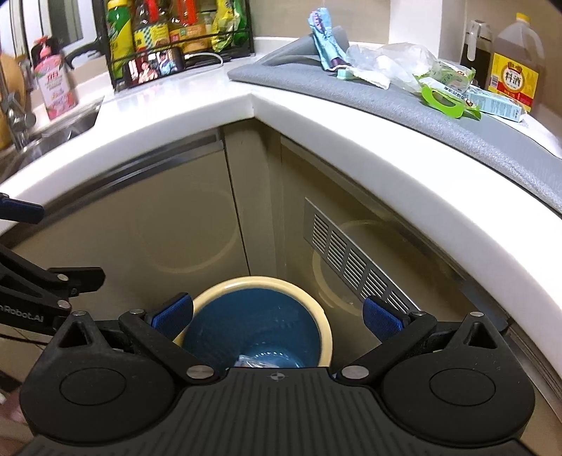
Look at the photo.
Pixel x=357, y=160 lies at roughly 8.2 inches from the camera.
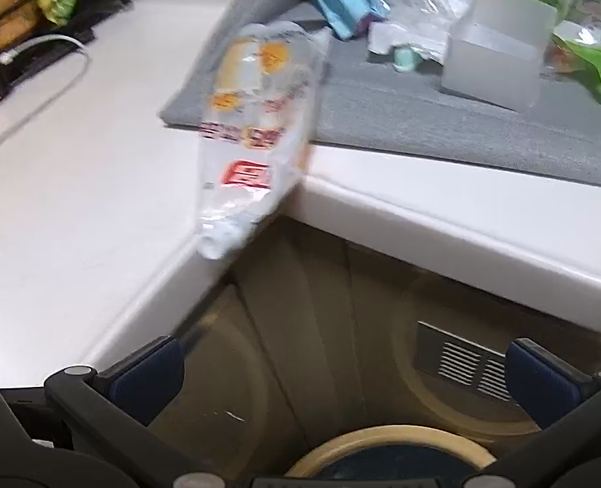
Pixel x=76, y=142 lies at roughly 15.0 inches from the camera.
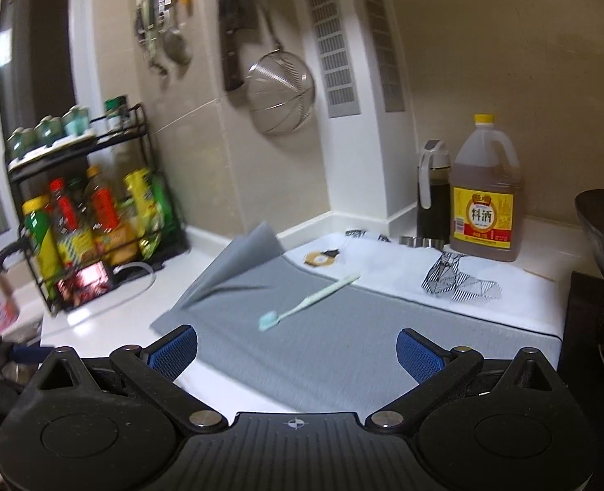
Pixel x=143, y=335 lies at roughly 17.2 inches from the camera.
